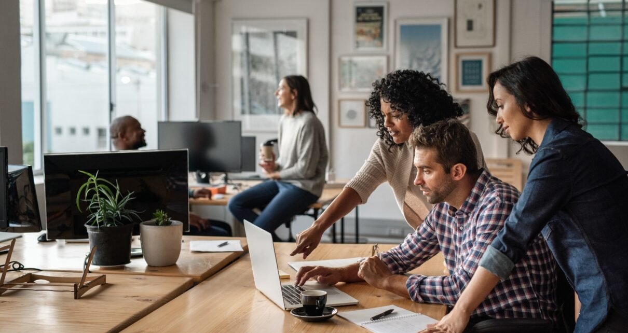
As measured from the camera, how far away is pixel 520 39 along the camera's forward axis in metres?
6.18

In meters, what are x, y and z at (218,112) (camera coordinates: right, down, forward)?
(-1.02, -0.58, 6.94)

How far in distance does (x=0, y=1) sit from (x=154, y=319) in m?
2.90

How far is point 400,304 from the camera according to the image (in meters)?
1.90

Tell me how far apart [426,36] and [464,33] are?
0.36 metres

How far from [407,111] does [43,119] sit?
3126mm

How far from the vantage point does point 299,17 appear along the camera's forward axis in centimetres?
662

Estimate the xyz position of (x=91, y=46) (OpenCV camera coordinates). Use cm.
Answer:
(-195, -105, 568)

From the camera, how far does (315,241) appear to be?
2352 millimetres

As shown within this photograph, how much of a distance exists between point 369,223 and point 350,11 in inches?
84.7

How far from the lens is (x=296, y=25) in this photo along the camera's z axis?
6625 mm

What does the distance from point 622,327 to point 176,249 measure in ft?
4.74

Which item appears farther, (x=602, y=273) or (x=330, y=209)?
(x=330, y=209)

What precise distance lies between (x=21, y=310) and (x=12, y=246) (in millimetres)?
384

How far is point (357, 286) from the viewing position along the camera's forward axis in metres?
2.11

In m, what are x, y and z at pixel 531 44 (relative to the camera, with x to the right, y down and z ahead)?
(2.06, -1.16, 6.16)

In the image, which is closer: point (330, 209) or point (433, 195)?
point (433, 195)

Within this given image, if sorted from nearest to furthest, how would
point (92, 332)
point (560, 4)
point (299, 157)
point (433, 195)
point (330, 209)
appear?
point (92, 332), point (433, 195), point (330, 209), point (299, 157), point (560, 4)

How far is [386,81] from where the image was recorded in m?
2.56

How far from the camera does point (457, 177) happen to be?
1944 millimetres

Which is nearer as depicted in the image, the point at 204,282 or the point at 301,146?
the point at 204,282

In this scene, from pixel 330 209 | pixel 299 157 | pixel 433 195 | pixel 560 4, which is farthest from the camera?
pixel 560 4

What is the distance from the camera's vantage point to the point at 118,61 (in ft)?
19.3
